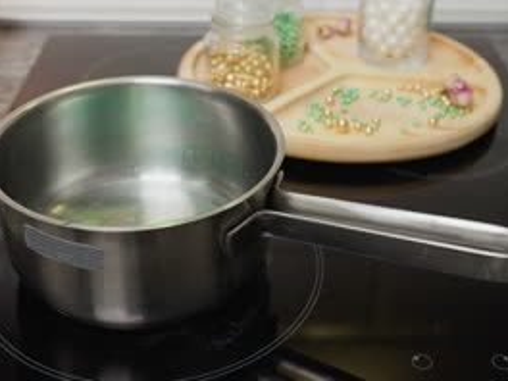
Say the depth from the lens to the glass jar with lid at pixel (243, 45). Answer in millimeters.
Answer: The camera is 911 millimeters from the glass jar with lid at pixel (243, 45).
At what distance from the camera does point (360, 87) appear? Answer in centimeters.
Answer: About 94.1 centimeters.
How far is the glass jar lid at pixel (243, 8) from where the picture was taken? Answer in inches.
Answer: I'd estimate 35.9 inches.
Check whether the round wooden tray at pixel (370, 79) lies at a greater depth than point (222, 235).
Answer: yep
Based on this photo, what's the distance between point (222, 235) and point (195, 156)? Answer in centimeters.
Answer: About 14.9 centimeters.
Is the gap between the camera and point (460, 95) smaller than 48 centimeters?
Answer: nope
